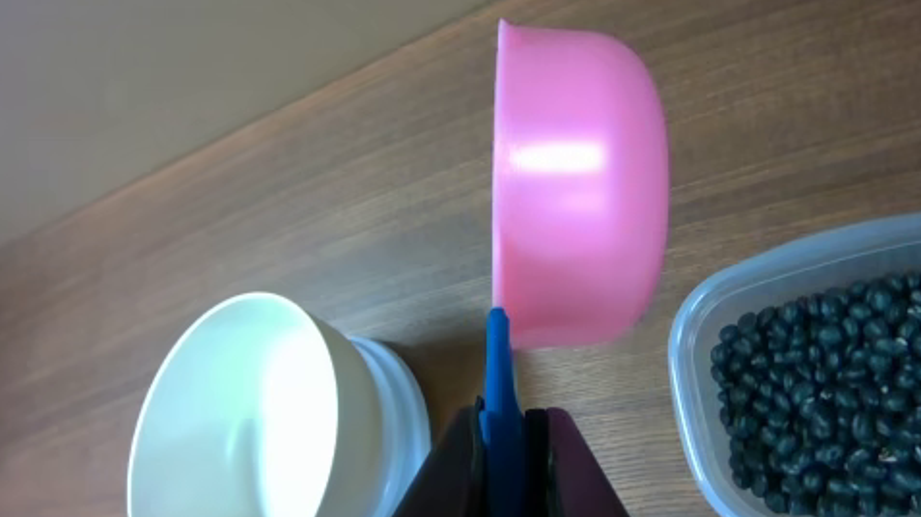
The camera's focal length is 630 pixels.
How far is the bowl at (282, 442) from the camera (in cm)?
39.5
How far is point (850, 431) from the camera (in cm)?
25.0
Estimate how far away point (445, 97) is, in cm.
50.3
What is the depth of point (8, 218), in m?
0.746
